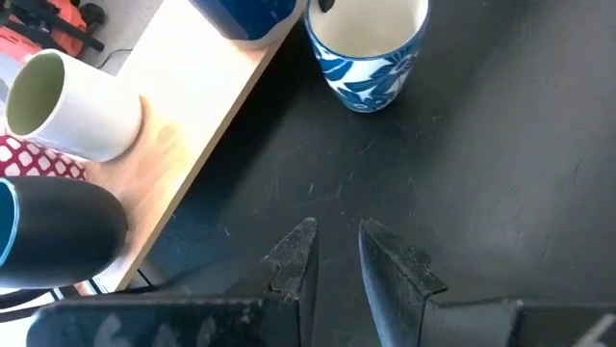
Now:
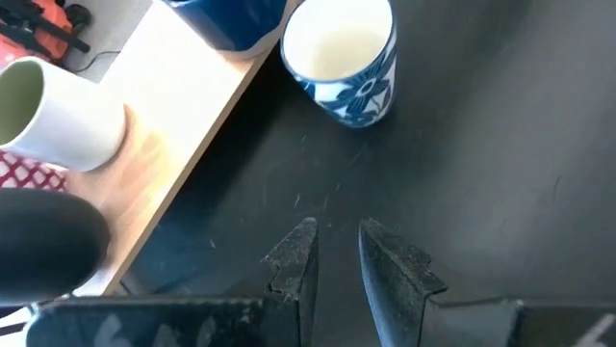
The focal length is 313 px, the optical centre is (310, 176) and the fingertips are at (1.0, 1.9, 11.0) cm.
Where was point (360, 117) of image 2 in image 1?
[379, 99]
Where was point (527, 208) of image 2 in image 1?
[543, 198]
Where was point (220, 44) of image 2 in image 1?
[234, 34]
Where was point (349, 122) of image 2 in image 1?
[364, 107]
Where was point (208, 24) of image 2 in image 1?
[222, 13]
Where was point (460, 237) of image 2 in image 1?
[471, 230]
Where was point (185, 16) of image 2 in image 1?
[199, 6]
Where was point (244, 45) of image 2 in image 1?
[257, 34]
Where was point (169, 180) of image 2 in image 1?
[184, 171]
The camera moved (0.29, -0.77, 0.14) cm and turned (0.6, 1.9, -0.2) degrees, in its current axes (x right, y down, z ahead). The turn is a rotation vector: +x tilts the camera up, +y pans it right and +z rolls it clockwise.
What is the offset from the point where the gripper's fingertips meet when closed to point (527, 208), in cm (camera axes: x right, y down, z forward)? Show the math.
Same point in image 1: (543, 198)
Lens distortion: small
With the camera's turn undone = (543, 198) rotated by (-0.6, -1.9, 0.2) degrees = (527, 202)
Shift in y = 202 - 208 = -6 px, too small to triangulate
Depth by eye ~ 24.9 cm
Right of the camera ~ 17.5 cm
Down from the camera ~ 2.6 cm
From the fingertips = (right, down, depth) - fingertips = (17.5, 2.6, 24.9) - (1.0, 1.9, 11.0) = (16.5, 0.7, 13.9) cm
Between the fingers? no
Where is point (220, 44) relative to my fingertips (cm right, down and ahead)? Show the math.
Same point in image 1: (234, 34)
Lens distortion: small
With the camera's turn undone = (234, 34) rotated by (-0.6, -1.9, 0.2) degrees = (224, 36)
Shift in y = 36 - 44 = -8 px, too small to triangulate
Depth by eye ~ 29.5 cm
Right of the camera = (x - centre x) * depth / focal length = (220 - 310) * 29.5 / 313 = -8.5 cm
Down from the camera = (y - centre y) * depth / focal length = (44 - 176) * 29.5 / 313 = -12.4 cm
From the fingertips = (right, down, depth) - fingertips = (-8.5, -12.4, 29.5) - (1.0, 1.9, 11.0) = (-9.5, -14.3, 18.5) cm
Between the fingers? no
